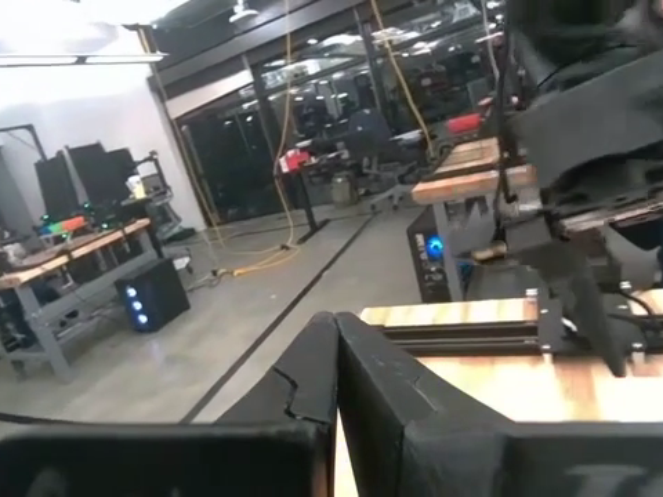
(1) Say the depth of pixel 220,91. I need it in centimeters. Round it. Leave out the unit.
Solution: 519
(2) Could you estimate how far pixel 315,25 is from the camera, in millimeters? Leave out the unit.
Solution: 4729
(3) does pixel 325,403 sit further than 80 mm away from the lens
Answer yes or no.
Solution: No.
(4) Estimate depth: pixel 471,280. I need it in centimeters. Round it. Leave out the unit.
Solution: 244
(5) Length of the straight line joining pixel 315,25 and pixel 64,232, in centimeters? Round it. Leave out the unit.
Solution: 326
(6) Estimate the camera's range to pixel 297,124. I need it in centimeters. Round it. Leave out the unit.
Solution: 509
